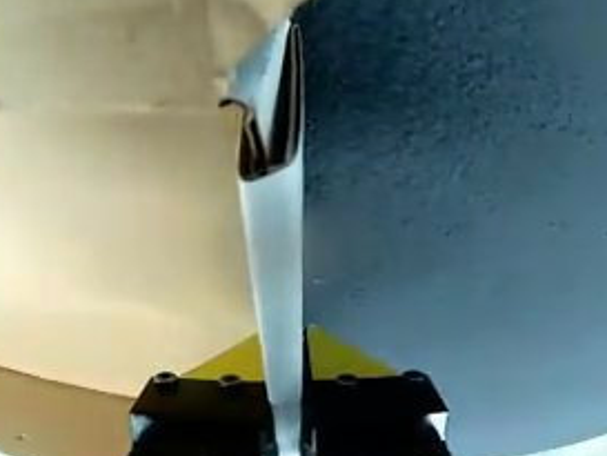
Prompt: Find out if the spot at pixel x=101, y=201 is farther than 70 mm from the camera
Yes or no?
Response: Yes.

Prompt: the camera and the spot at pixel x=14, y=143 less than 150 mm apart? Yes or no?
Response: Yes.

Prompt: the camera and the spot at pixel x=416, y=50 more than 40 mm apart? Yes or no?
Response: Yes.

